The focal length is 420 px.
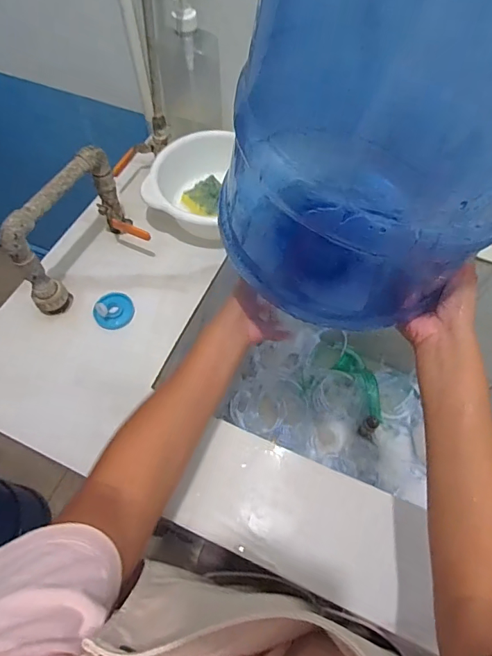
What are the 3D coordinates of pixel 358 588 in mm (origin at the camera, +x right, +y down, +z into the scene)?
(121, 280, 473)

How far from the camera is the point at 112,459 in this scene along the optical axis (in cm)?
37.4

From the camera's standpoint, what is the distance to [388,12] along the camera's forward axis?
25.7 cm

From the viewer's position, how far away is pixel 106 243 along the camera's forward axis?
0.690 m

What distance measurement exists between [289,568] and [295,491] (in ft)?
0.267

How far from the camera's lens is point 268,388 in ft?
3.192

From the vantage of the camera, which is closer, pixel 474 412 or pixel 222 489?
pixel 474 412

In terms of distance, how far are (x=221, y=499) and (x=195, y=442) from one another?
132 millimetres

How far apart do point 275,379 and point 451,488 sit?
619 millimetres

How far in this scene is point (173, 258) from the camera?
0.674 metres

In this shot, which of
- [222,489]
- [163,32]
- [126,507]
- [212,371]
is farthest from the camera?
[163,32]

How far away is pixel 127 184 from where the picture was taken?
29.72 inches

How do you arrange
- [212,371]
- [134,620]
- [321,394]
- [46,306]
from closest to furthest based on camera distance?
[134,620] → [212,371] → [46,306] → [321,394]

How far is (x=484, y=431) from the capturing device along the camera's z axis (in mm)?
369

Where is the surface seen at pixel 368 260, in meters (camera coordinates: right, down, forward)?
(0.118, -0.066, 0.408)

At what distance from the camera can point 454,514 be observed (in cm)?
35.7

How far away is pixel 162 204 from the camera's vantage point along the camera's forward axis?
0.609m

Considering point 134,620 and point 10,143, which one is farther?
point 10,143

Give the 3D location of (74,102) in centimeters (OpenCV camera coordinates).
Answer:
(-39.1, -51.4, 93.5)

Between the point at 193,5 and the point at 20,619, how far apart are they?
0.709 meters

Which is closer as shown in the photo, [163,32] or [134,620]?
[134,620]

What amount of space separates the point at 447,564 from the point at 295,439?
1.941 feet

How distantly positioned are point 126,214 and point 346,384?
62.0 centimetres
